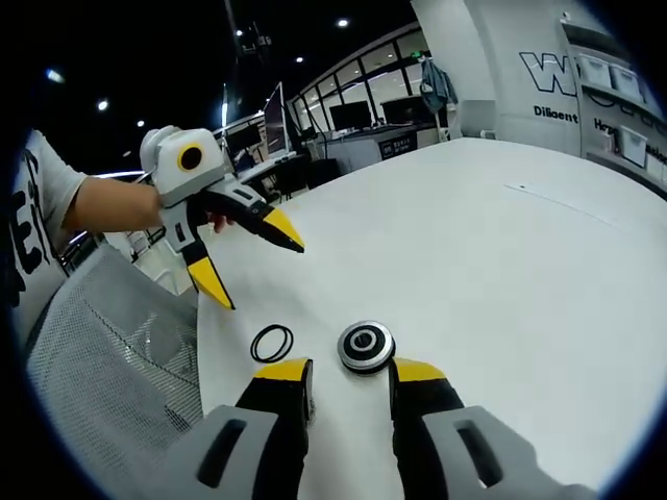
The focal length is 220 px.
> I wonder if point <231, 103> is further away from the camera than point <462, 151>. Yes or no?
Yes.
> Estimate the camera's range to point <363, 68>.
Point <363, 68> lies at roughly 9 ft from the camera.
> At what distance from the camera does point <447, 123> appear?
Measured from the camera, point <447, 123> is 6 ft away.
> dist point <248, 103> to point <478, 196>?
In the real scene, point <248, 103> and point <478, 196> are separated by 17 ft, point to point.
> Tell me the distance between the camera and point <364, 104>.
Judging by eye, point <364, 104> is 7 ft from the camera.
> Point <478, 196> — depth?
Seen from the camera, point <478, 196> lies at a depth of 1 ft.
> How much distance separates the camera from point <248, 103>?
Looking through the camera, point <248, 103> is about 12 ft away.
